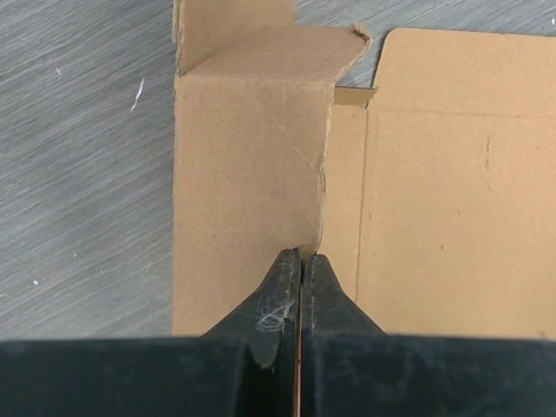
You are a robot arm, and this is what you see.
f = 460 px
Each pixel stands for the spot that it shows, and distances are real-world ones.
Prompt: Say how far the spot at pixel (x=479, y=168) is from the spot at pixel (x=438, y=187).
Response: Estimated: 0.035 m.

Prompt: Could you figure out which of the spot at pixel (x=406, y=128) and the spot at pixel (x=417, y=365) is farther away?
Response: That would be the spot at pixel (x=406, y=128).

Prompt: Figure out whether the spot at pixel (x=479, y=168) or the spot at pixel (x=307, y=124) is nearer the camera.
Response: the spot at pixel (x=307, y=124)

